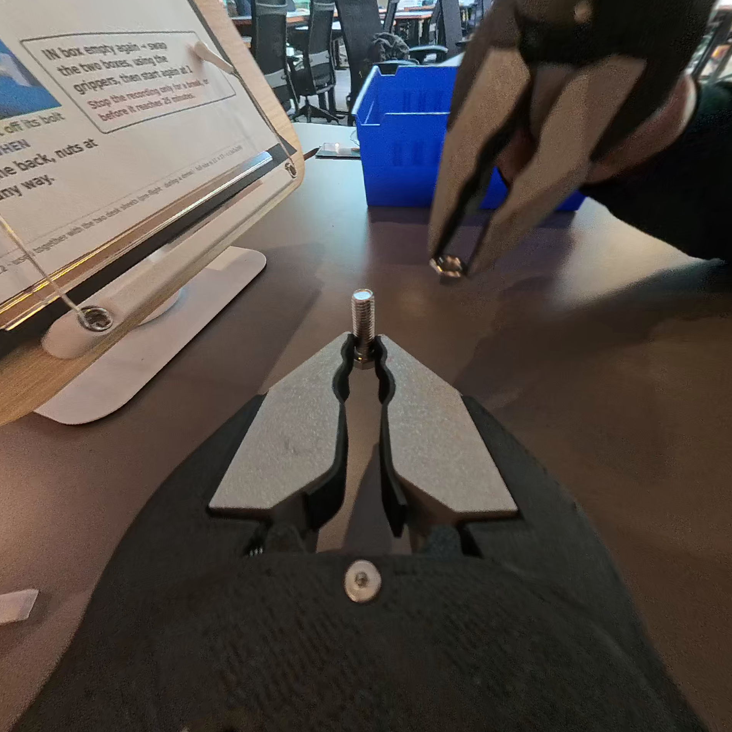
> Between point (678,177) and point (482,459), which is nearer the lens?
point (482,459)
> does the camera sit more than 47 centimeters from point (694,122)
no
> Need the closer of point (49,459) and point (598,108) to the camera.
point (598,108)
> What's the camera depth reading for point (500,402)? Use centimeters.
roughly 20.9 centimeters
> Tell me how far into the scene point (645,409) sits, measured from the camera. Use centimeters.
roughly 20.2 centimeters
